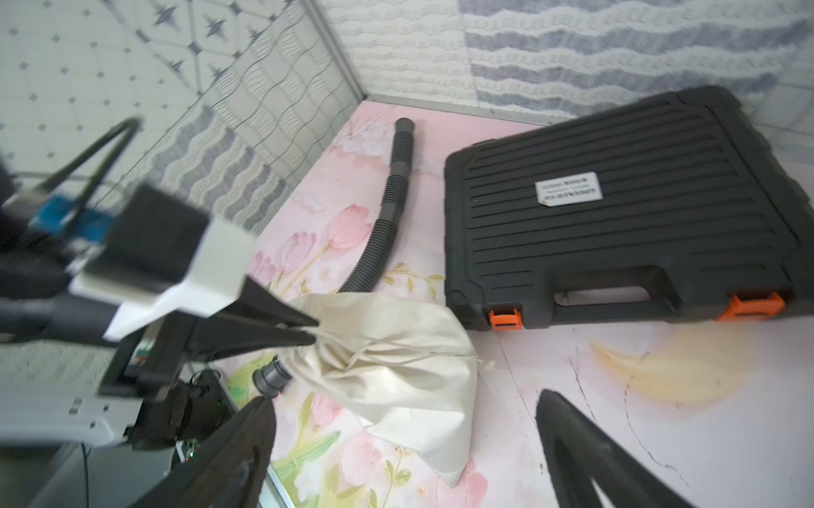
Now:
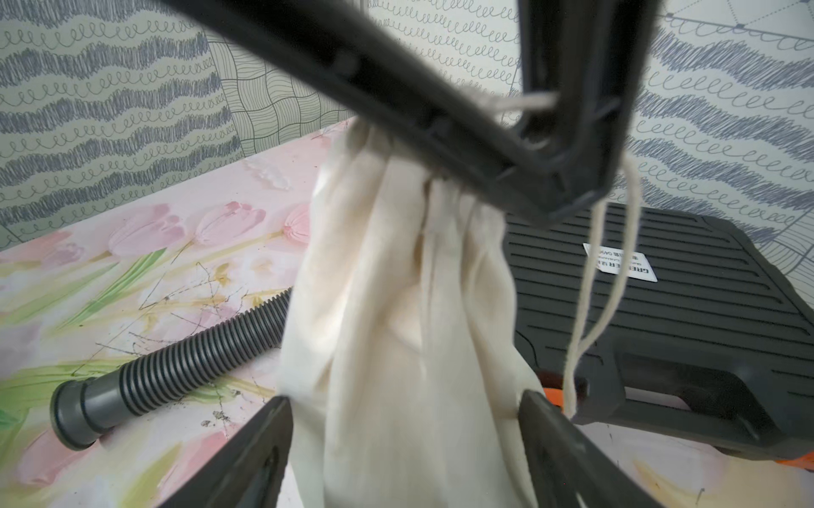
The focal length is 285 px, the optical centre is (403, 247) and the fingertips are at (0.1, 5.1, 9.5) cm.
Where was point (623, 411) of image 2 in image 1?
[560, 316]
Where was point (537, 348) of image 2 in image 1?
[485, 290]
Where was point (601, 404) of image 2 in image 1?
[536, 319]
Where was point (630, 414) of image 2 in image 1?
[566, 317]
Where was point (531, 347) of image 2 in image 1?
[481, 291]
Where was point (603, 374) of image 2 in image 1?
[534, 297]
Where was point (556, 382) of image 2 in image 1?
[507, 309]
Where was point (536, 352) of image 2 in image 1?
[484, 294]
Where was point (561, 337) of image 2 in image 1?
[506, 277]
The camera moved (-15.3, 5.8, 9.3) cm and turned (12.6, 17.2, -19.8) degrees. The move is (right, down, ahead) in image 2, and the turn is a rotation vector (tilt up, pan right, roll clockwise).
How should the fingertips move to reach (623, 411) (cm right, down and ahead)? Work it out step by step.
Match in image 1: (560, 316)
Lens distortion: small
With the camera's turn undone = (560, 316) rotated by (-12.6, -17.2, 19.8) degrees = (431, 412)
Parallax in x = 431 - 623 = -192 px
Pixels from centre = 431 - 403 = 28 px
Depth = (focal length * move right - pixels from centre * move ahead) / parallax = (285 * (-15.3) - 28 * 9.3) / (-192) = (-4360.5 - 260.4) / (-192) = -4620.9 / (-192) = 24.1 cm
Right of the camera ~ 18.7 cm
Down from the camera ~ 13.0 cm
From the fingertips = (right, down, depth) - fingertips = (18.7, 13.0, 24.1) - (0.1, 5.1, 9.5) = (18.6, 7.9, 14.6) cm
Would the fingertips close on that exact spot? no
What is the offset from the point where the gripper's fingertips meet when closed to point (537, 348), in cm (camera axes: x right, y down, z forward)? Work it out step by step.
Match in image 1: (485, 290)
Lens distortion: small
With the camera's turn undone = (485, 290) rotated by (-12.6, -17.2, 19.8) degrees = (370, 366)
Parallax in x = 370 - 537 = -167 px
Pixels from centre = 370 - 403 = -33 px
Depth = (focal length * move right - pixels from centre * move ahead) / parallax = (285 * (-15.3) - (-33) * 9.3) / (-167) = (-4360.5 - (-306.9)) / (-167) = -4053.6 / (-167) = 24.3 cm
Right of the camera ~ 11.4 cm
Down from the camera ~ 8.0 cm
From the fingertips = (right, down, depth) - fingertips = (11.4, 8.0, 24.3) - (0.1, 5.1, 9.5) = (11.3, 2.9, 14.8) cm
Would the fingertips close on that exact spot? no
